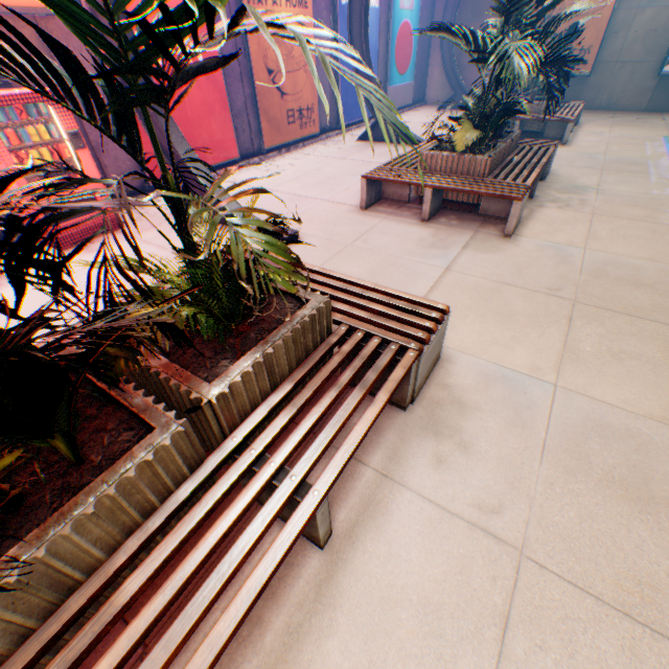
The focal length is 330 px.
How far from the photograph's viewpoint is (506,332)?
3.48 m

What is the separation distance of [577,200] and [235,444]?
740 cm

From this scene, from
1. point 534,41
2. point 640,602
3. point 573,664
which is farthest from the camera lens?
point 534,41

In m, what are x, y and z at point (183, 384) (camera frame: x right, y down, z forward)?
(-0.86, 0.28, 1.90)

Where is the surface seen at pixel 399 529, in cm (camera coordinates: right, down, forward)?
(41, 122, 210)

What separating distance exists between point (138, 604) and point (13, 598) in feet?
2.63

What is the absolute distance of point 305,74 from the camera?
963 centimetres

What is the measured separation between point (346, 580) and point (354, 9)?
12.4m

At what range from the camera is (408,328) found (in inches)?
103

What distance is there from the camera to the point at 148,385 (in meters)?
2.21

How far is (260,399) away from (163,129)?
540 cm

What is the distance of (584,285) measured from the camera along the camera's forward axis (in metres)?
4.08

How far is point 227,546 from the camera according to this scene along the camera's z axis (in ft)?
6.77

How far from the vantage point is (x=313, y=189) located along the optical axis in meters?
7.34

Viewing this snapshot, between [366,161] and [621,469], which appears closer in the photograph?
[621,469]

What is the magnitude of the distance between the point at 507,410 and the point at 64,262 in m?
3.05

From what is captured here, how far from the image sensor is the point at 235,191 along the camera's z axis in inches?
293

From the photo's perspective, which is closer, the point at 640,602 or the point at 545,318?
the point at 640,602

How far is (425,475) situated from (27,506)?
7.20 ft

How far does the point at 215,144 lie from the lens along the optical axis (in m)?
8.02

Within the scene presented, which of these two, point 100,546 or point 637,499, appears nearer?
point 100,546

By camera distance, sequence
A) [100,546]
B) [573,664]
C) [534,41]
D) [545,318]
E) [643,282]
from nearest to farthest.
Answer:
[100,546] → [573,664] → [545,318] → [643,282] → [534,41]

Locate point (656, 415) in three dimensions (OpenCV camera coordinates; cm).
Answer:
(256, 64, 265)
